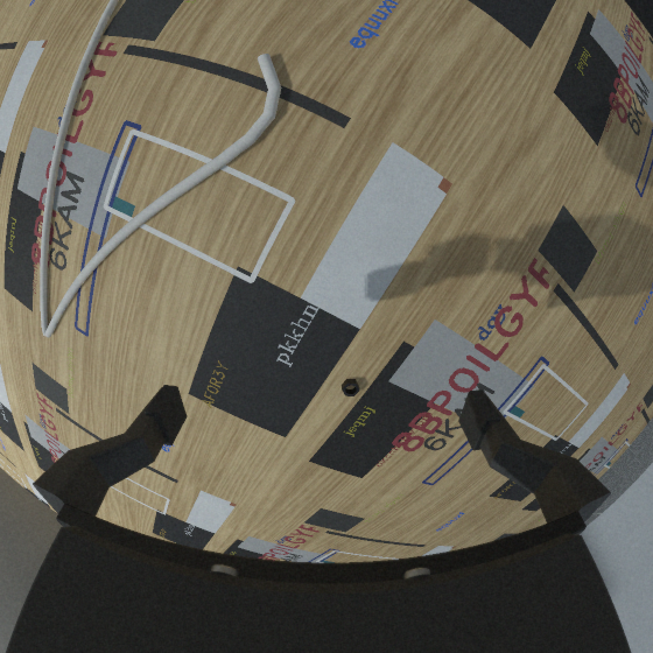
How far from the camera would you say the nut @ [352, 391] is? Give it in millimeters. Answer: 178 millimeters
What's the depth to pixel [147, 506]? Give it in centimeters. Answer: 25.7 centimeters
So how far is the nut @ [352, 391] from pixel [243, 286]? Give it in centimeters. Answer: 9.0 centimeters
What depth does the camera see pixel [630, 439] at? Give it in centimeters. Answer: 24.1 centimeters
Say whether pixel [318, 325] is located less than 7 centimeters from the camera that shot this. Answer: Nope
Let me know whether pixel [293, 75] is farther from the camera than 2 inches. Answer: Yep
